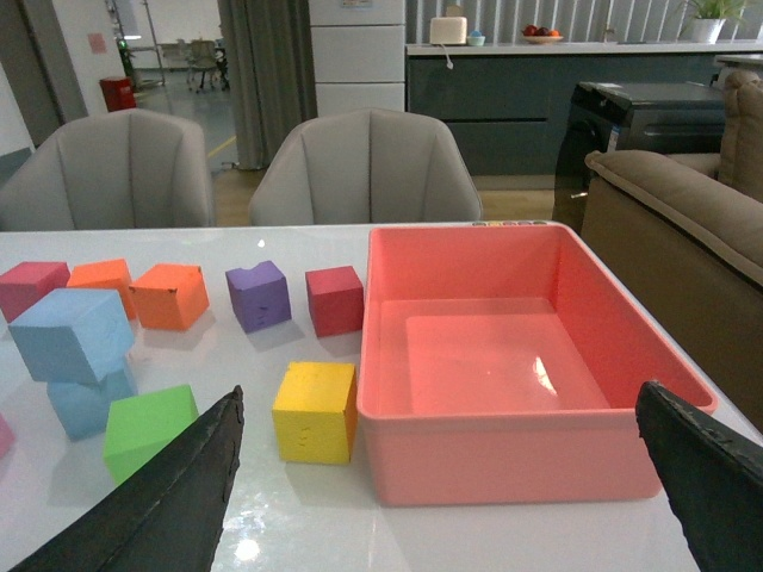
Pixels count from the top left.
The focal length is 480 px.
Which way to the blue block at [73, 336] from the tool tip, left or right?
left
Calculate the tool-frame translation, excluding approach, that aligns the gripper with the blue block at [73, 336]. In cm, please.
26.1 cm left and 15.4 cm down
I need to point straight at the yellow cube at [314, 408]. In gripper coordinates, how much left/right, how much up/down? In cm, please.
6.3 cm left and 19.9 cm down
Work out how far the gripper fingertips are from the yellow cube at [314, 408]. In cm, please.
roughly 29.2 cm
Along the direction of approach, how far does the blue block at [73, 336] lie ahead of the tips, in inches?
roughly 9.3 in
